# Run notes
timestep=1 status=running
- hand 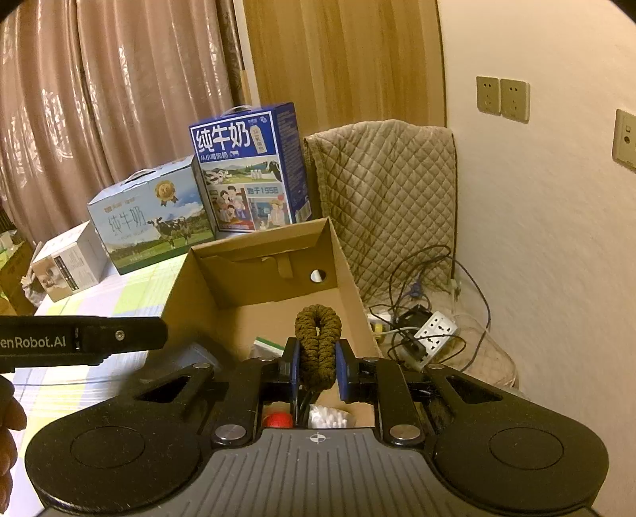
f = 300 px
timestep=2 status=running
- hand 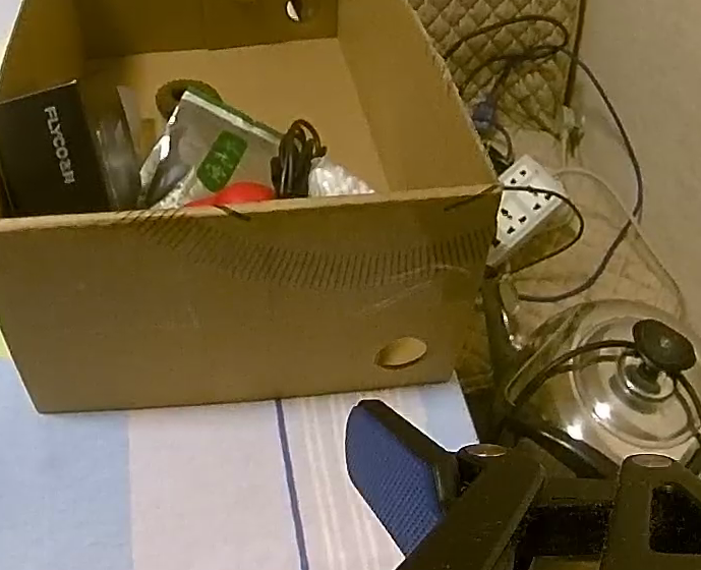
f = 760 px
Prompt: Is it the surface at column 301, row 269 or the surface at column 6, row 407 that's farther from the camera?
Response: the surface at column 6, row 407

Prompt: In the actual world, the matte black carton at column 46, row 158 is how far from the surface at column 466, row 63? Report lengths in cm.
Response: 77.1 cm

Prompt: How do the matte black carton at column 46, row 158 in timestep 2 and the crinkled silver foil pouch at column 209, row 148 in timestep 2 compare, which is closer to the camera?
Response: the matte black carton

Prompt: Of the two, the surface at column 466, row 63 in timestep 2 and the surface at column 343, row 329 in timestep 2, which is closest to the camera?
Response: the surface at column 343, row 329 in timestep 2

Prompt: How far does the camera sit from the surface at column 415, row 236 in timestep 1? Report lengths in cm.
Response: 81.2 cm

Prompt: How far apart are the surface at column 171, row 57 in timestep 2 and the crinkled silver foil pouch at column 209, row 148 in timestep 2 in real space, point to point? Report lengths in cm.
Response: 17.0 cm

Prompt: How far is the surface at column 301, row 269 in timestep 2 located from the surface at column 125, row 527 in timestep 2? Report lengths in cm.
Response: 14.3 cm

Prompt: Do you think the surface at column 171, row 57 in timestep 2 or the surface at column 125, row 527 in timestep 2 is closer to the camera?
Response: the surface at column 125, row 527 in timestep 2

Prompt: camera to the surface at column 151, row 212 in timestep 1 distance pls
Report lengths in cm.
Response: 57.6 cm

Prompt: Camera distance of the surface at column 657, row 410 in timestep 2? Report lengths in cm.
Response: 57.4 cm

